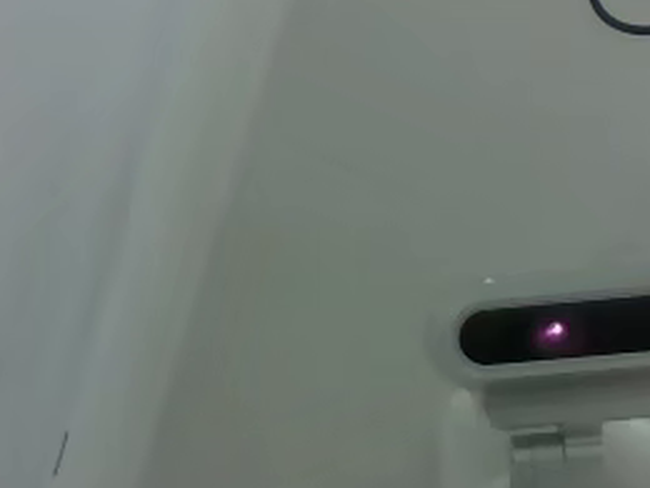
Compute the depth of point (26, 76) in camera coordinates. 3.2 ft.
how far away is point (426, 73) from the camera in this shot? 5.1 ft.
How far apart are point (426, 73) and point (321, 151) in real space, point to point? 0.4 ft.
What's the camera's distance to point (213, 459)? 5.0 ft.
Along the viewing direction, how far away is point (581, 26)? 5.1 ft.
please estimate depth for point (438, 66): 5.1 ft.
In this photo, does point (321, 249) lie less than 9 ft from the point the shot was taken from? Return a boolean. True
